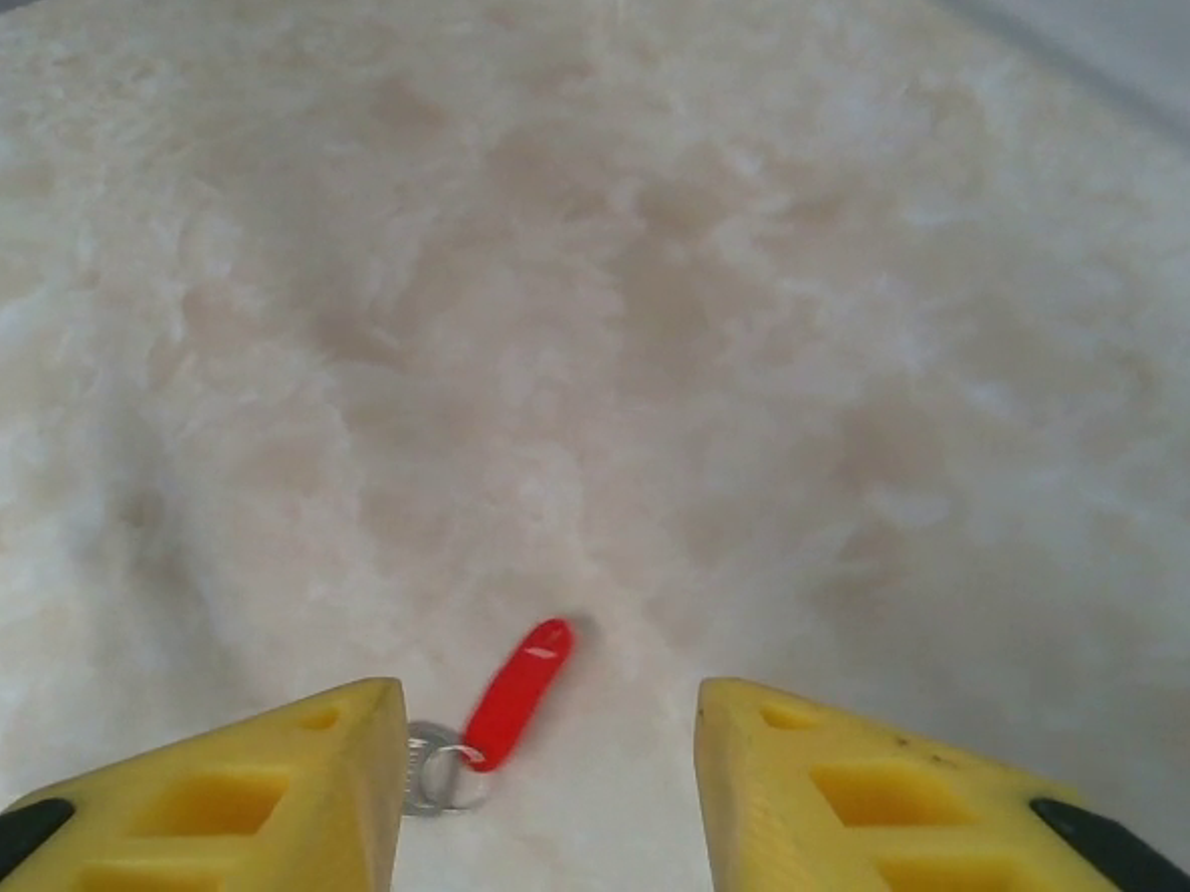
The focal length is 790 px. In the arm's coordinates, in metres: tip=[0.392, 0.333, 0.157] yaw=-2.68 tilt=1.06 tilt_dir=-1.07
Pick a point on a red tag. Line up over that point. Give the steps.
Red tag: at (499, 720)
Spot straight below the gripper: (579, 852)
Error right in the picture ≈ -0.021 m
Error up in the picture ≈ 0.033 m
Picture right, in the arm's axes = (cos(yaw), sin(yaw)) = (cos(-2.68), sin(-2.68)) = (-0.895, -0.445)
Picture up, in the arm's axes = (-sin(yaw), cos(yaw)) = (0.445, -0.895)
Move = error right × picture right + error up × picture up = -0.021 × (-0.895, -0.445) + 0.033 × (0.445, -0.895) = (0.033, -0.020) m
New position = tip + move = (0.392, 0.333) + (0.033, -0.020) = (0.425, 0.313) m
Distance to move = √(0.033² + (-0.020)²) = 0.039 m
Already lined up (within 0.02 m)? 0.039 ≥ 0.02, so no
